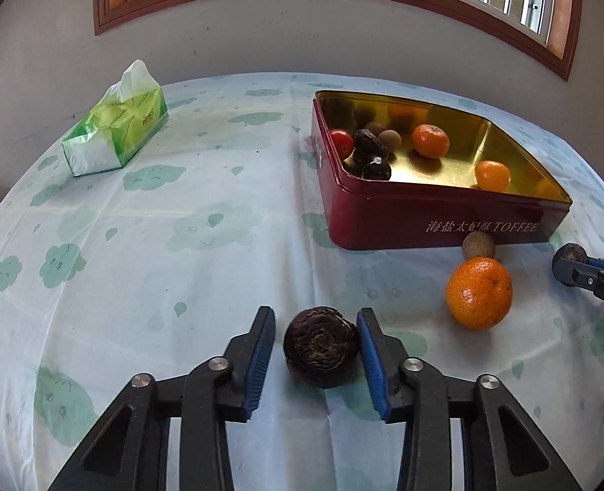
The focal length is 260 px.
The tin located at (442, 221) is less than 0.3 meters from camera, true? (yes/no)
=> Yes.
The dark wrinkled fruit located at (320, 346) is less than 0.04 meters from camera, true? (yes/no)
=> No.
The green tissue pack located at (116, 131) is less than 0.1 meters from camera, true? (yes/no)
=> No.
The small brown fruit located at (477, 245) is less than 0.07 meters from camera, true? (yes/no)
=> No.
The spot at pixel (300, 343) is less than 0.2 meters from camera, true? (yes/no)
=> Yes.
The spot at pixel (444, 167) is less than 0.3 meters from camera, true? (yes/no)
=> Yes.
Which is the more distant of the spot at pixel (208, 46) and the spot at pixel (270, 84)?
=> My answer is the spot at pixel (208, 46).
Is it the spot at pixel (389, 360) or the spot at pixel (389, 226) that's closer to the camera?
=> The spot at pixel (389, 360), I think.
